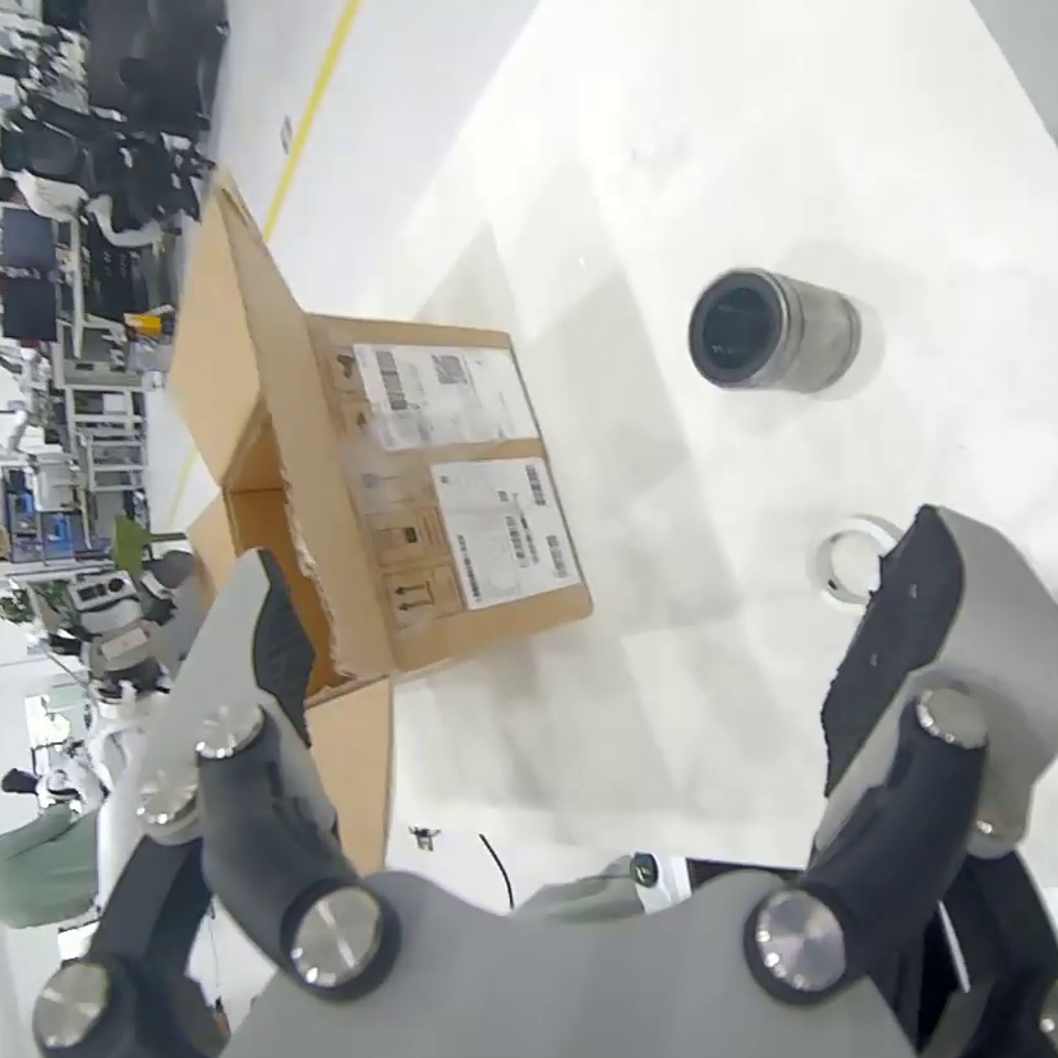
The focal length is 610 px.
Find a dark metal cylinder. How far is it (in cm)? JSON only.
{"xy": [778, 330], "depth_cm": 24.6}
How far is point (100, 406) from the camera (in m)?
4.924
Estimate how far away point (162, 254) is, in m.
4.161
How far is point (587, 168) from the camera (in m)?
0.414
